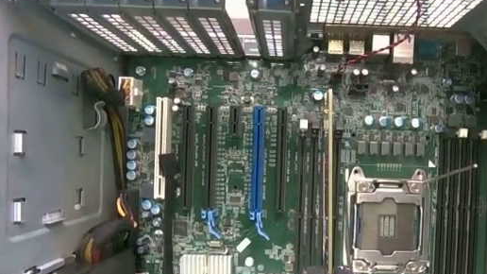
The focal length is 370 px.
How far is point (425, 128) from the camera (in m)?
0.331
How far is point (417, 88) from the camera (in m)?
0.331
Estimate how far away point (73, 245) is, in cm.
26.0
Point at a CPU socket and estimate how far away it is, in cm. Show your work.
Position in the image: (387, 209)
Edges: (387, 179), (387, 273)
Span in pixels = 273 - 179 = 94 px
True span ≈ 8.3 cm
Depth = focal length × true span / span in pixels = 370 × 8.3 / 94 = 32.7 cm
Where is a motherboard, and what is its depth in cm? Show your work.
Position in the image: (313, 159)
Edges: (140, 201), (486, 178)
Span in pixels = √((486 - 140)² + (201 - 178)²) = 347 px
True span ≈ 30.8 cm
Depth = focal length × true span / span in pixels = 370 × 30.8 / 347 = 32.8 cm
